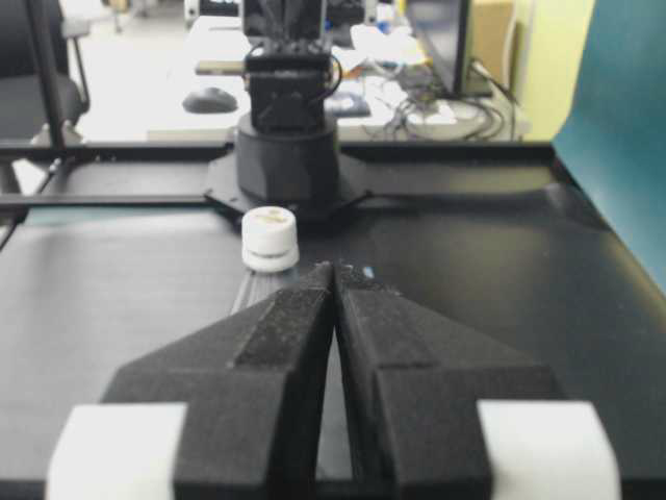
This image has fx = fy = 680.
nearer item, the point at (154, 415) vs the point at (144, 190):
the point at (154, 415)
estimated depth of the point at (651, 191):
0.683 metres
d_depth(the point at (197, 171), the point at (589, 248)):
0.165 metres
